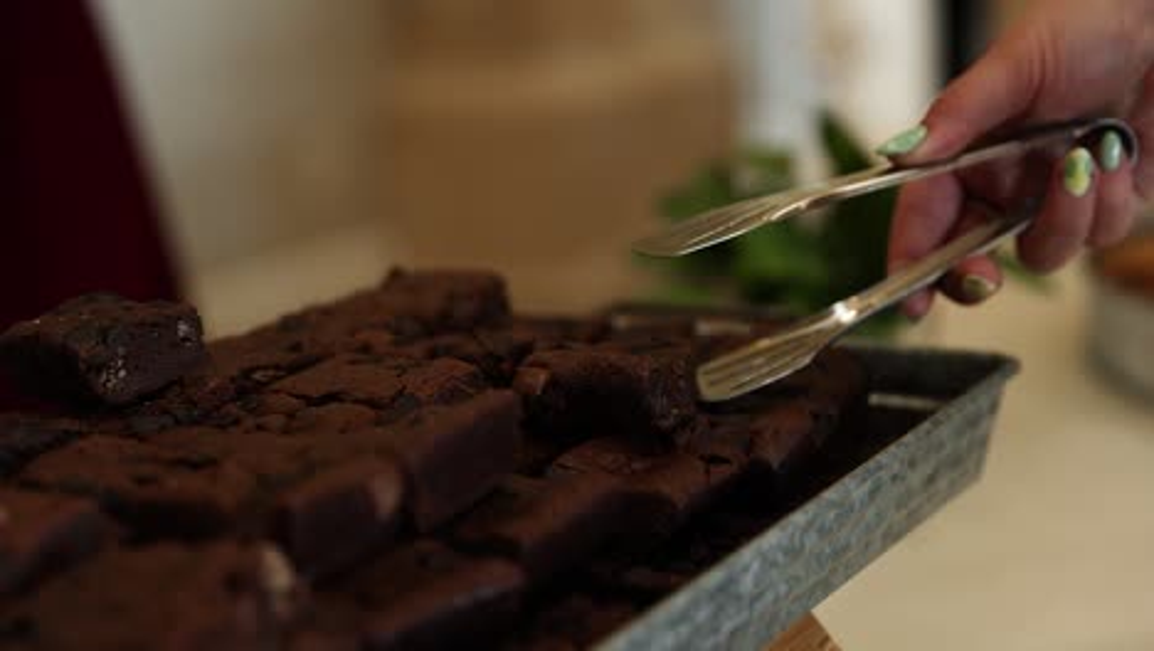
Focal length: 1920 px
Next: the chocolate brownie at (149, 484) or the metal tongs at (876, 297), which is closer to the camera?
chocolate brownie
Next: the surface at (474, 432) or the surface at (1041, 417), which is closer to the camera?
surface at (474, 432)
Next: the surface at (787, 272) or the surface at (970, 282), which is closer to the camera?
surface at (970, 282)
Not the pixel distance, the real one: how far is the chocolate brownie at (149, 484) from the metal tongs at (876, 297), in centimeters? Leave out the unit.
28.0
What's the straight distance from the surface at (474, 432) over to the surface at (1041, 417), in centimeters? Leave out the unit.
40.8
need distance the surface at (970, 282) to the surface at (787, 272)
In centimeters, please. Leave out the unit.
23.4
